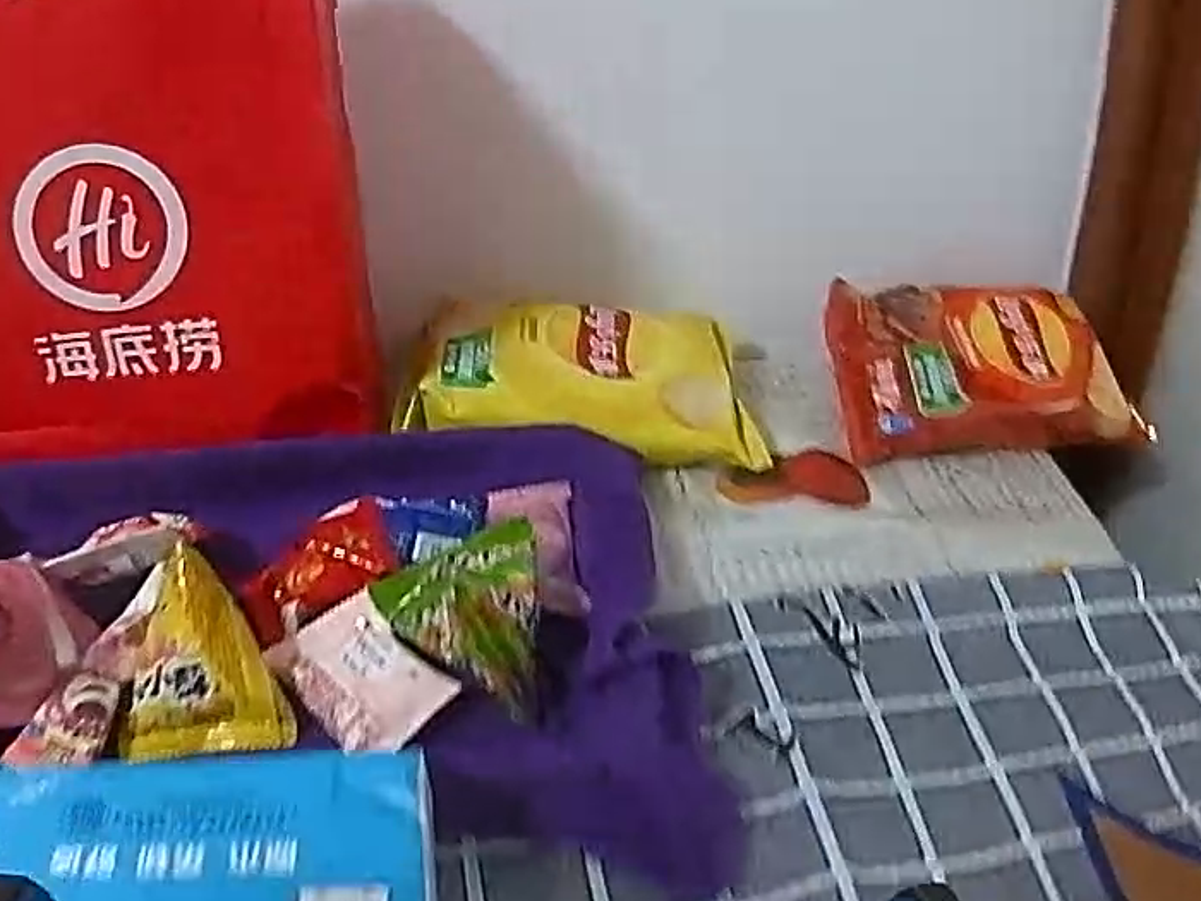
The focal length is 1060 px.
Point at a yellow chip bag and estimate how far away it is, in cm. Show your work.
Pixel: (642, 380)
Edge pixels: (421, 365), (738, 396)
Size in the image = sqrt((738 - 421)**2 + (396 - 365)**2) = 319 px
Physical size ~ 16.6 cm
Depth = focal length * physical size / size in the image = 1060 * 16.6 / 319 = 55.2 cm
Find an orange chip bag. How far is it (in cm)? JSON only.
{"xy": [929, 364], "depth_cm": 53.7}
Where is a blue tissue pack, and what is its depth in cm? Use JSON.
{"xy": [234, 900], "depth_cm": 29.4}
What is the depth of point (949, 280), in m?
0.606
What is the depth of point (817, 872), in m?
0.352
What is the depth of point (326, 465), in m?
0.510
